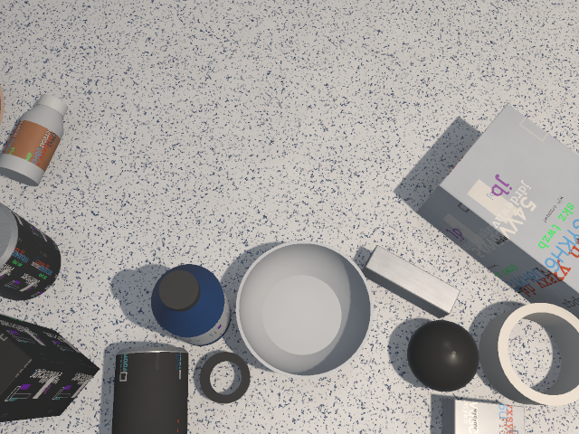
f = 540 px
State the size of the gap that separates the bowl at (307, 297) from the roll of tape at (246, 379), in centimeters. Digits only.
1.7

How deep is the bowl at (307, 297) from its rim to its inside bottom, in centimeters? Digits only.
4.8

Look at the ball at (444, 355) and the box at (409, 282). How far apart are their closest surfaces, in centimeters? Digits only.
0.7

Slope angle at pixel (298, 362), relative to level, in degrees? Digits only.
49

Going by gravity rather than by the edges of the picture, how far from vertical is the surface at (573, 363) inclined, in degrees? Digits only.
0

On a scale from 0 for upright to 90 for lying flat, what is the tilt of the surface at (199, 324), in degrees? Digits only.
30

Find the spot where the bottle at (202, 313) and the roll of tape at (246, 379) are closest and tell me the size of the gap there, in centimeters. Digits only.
1.2

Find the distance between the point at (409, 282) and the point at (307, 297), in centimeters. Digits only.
10.4

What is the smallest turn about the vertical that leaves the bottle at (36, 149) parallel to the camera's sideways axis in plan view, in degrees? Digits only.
73

